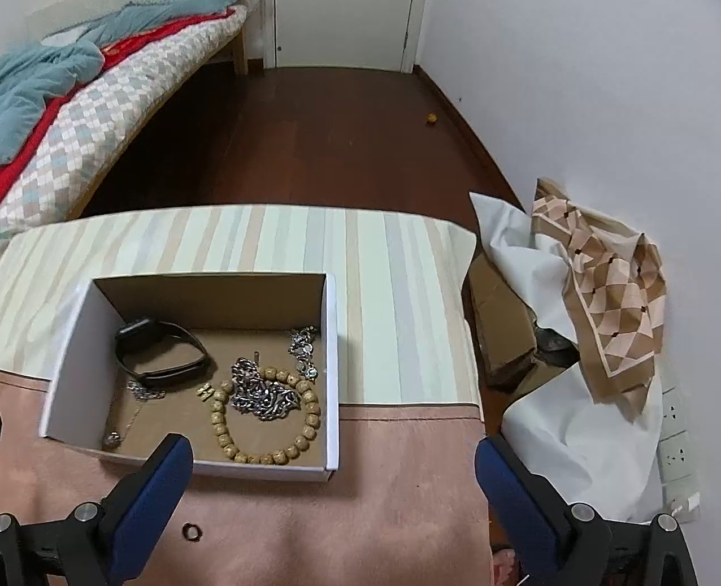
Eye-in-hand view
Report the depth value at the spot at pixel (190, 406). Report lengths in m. 0.223 m
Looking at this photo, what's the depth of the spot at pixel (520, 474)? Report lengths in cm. 7.8 cm
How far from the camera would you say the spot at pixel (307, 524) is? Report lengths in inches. 7.4 in
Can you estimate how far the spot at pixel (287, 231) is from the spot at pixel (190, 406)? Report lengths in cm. 19.0 cm
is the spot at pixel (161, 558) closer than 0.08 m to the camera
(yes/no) No
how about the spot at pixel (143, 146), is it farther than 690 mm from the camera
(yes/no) Yes
